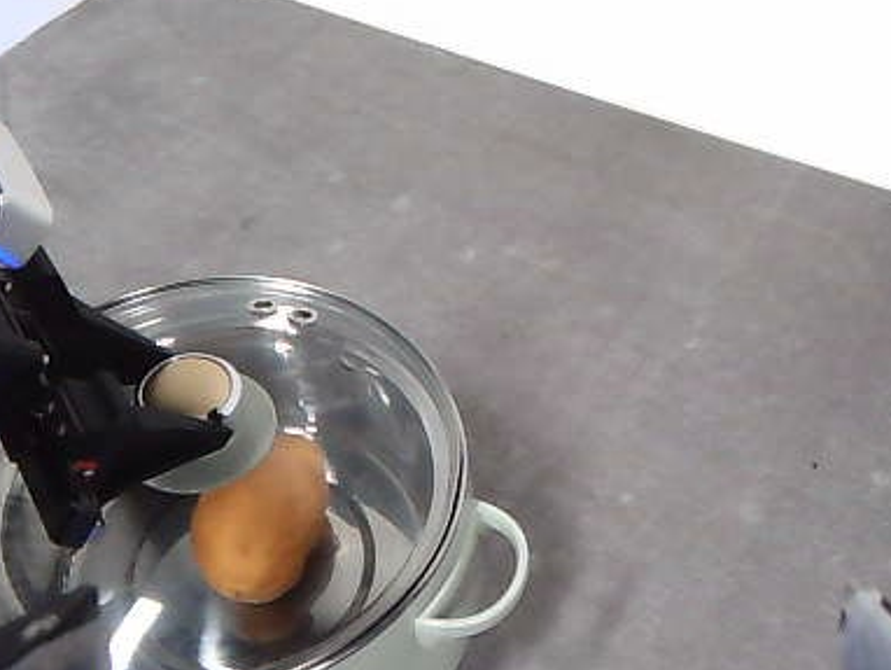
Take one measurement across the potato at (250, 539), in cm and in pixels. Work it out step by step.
Real size ≈ 7.7 cm
Edges: (204, 575), (326, 481)
Size in pixels = √((326 − 204)² + (575 − 481)²) = 154 px
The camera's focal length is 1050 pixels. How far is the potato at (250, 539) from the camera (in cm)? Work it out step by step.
Distance from the camera = focal length × real size / size in pixels = 1050 × 7.7 / 154 = 52.5 cm
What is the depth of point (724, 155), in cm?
86.9
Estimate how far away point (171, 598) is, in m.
0.572
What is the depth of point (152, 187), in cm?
84.9
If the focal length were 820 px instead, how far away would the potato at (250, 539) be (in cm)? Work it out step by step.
Distance from the camera = focal length × real size / size in pixels = 820 × 7.7 / 154 = 41.0 cm
